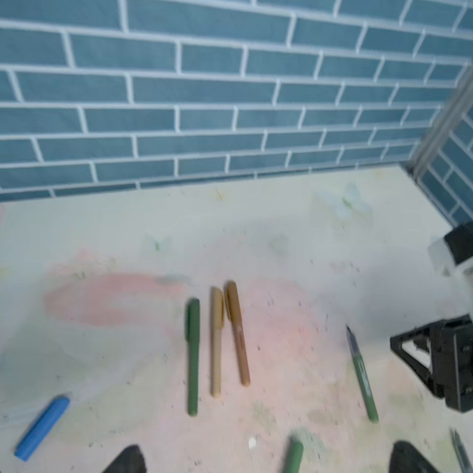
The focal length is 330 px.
(1) From the camera's view, to reach the blue pen @ 461,456, which way must the green pen @ 354,346 travel horizontally?
[A] right
[B] left
Solution: [A]
(2) In the image, does the blue pen @ 461,456 appear up or down from the green pen @ 354,346?
[A] up
[B] down
Solution: [B]
